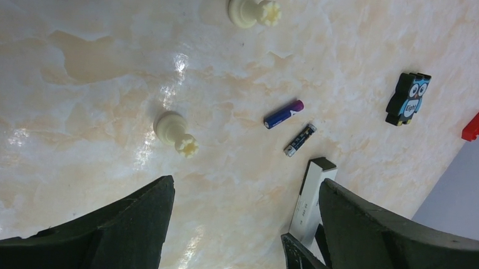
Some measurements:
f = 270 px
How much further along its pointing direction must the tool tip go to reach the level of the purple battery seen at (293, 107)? 0.118 m
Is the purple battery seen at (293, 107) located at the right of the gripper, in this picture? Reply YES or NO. YES
